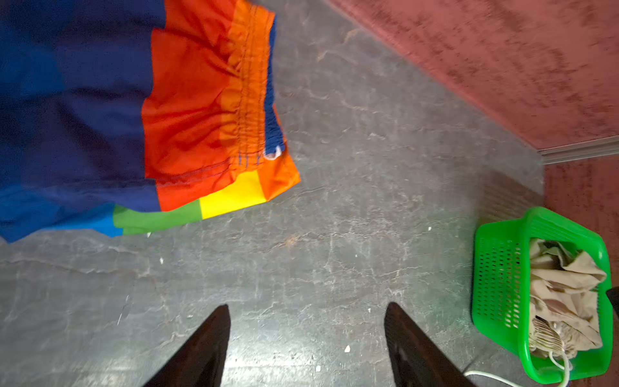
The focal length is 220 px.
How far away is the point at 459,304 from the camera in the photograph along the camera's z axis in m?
0.418

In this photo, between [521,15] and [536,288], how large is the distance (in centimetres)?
41.9

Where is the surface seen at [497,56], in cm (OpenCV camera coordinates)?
(34.9, -23.2, 39.8)

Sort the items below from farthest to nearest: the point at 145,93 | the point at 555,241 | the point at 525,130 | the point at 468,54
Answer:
the point at 525,130
the point at 555,241
the point at 468,54
the point at 145,93

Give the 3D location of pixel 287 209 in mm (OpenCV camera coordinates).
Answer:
(-26, 21, 288)

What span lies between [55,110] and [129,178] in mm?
72

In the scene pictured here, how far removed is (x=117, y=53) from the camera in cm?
18.8

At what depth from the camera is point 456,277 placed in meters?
0.421

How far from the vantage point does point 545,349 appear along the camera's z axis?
1.141 ft

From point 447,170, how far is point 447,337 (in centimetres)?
29.2

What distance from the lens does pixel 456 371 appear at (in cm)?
6.1

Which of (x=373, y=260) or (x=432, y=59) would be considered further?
(x=432, y=59)

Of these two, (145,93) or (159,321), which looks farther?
(159,321)

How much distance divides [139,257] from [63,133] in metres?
0.117

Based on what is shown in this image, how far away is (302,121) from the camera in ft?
1.009

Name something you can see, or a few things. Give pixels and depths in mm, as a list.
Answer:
- beige shorts (563, 294): 435 mm

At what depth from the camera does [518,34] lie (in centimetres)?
35.3

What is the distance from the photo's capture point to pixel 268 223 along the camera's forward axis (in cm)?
27.5
